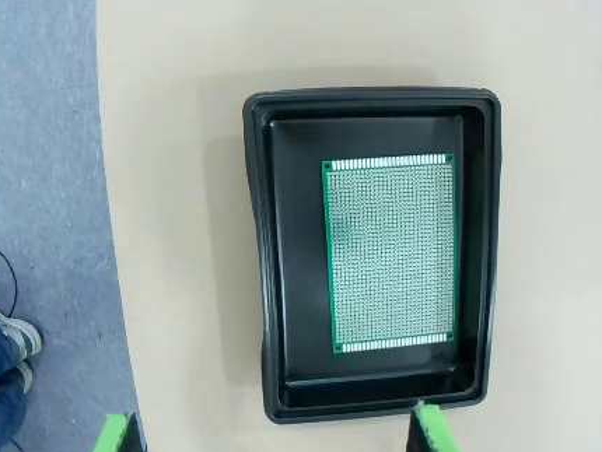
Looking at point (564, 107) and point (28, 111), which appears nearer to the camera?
point (564, 107)

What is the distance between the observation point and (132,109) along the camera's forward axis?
0.898ft

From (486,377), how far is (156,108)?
0.833ft

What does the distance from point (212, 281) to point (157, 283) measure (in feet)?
0.11

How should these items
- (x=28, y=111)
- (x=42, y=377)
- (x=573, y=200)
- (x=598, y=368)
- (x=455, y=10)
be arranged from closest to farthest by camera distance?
(x=455, y=10), (x=573, y=200), (x=598, y=368), (x=28, y=111), (x=42, y=377)

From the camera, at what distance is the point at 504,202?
11.85 inches

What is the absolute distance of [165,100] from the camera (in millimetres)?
274

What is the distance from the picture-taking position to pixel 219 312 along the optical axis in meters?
0.30

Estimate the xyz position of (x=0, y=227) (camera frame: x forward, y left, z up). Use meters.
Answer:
(1.115, 0.750, 0.008)

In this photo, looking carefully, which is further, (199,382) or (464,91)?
(199,382)

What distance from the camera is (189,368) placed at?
1.002 ft

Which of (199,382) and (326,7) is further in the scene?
(199,382)

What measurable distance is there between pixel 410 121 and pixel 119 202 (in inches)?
6.89

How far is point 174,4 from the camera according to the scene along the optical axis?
265mm

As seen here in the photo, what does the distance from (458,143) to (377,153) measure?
0.05 m

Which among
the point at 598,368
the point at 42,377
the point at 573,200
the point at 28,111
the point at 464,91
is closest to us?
the point at 464,91

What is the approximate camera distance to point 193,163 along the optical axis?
0.926 feet

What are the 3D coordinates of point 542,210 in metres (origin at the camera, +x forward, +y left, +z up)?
(0.304, -0.157, 0.012)

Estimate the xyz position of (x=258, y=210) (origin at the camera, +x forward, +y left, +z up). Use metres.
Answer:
(0.256, 0.022, 0.008)

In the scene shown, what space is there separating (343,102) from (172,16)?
4.35 inches

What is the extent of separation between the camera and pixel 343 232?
0.29 meters

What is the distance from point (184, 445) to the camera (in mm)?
316
